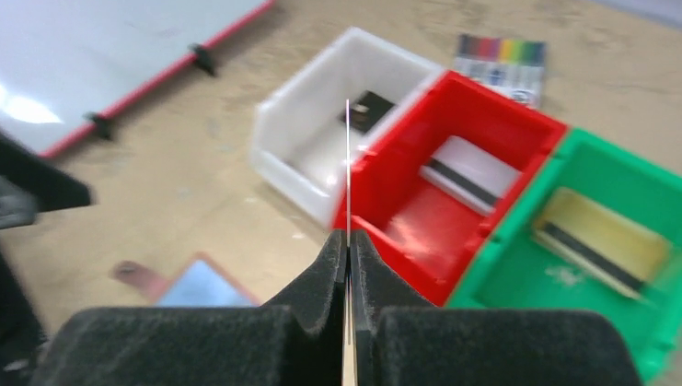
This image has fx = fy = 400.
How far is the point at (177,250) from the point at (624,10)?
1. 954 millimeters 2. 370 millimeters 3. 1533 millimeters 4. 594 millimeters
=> 4
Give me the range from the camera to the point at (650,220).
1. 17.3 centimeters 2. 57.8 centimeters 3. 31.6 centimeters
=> 3
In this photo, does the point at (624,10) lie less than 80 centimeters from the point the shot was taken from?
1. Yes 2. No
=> 1
